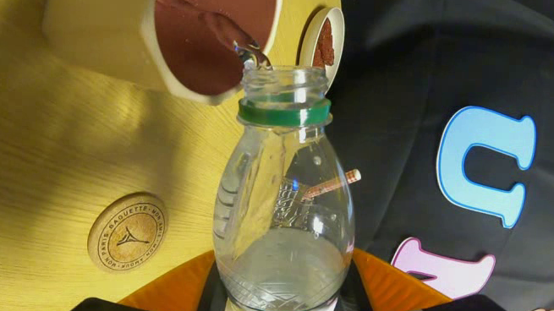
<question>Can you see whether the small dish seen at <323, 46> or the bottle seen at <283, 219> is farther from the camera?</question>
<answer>The small dish</answer>
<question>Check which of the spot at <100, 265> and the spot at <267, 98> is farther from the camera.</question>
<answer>The spot at <100, 265></answer>
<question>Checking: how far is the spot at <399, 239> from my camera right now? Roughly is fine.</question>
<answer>56 cm</answer>
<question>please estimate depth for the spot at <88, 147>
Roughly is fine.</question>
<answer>15 cm</answer>
